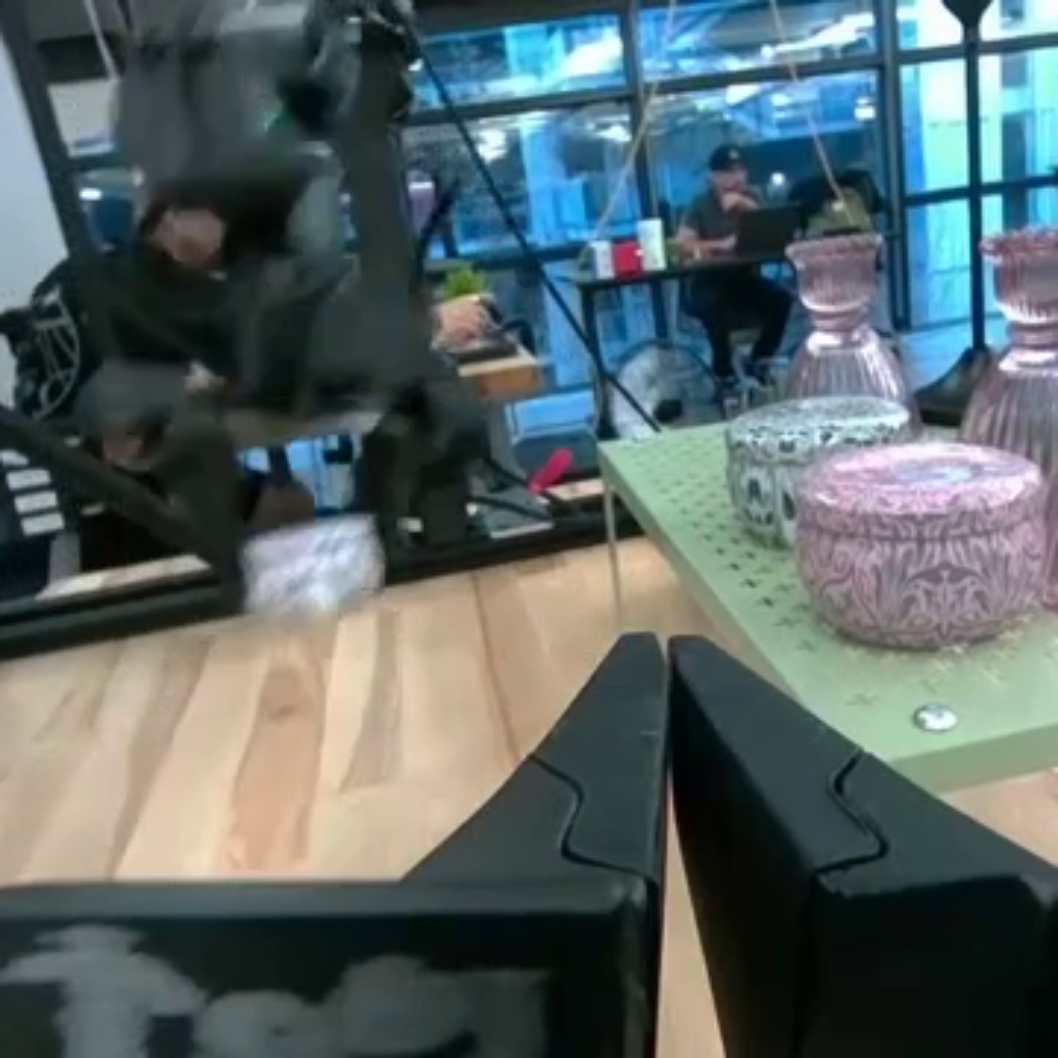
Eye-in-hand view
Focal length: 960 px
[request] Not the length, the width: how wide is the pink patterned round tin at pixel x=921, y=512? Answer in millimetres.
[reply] 62
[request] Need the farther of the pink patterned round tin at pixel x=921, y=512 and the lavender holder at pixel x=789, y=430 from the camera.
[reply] lavender holder
